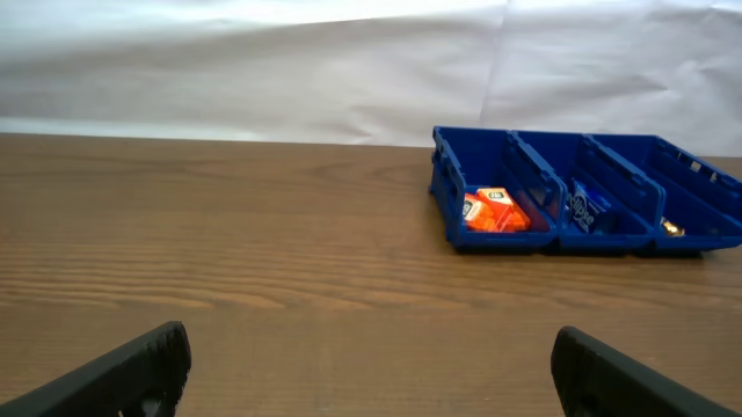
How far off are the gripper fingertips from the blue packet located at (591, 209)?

roughly 39.3 centimeters

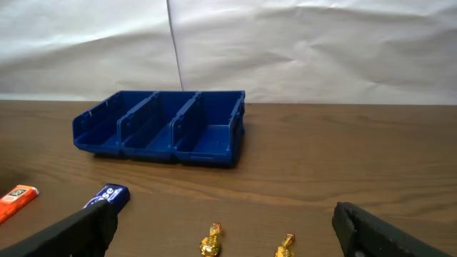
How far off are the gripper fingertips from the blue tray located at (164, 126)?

roughly 44.5 centimeters

